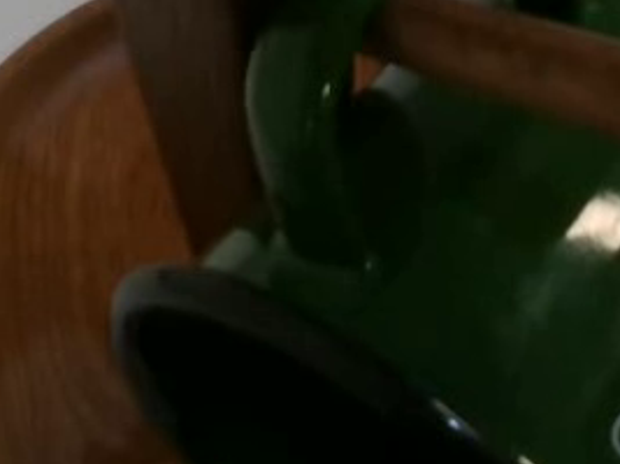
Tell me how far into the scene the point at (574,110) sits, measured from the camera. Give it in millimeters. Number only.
138
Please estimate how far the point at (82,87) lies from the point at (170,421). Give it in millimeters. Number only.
113
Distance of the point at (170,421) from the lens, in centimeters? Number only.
21.8
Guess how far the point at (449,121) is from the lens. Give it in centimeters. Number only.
17.4
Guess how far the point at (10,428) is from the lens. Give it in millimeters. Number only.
282
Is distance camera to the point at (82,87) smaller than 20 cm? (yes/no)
no
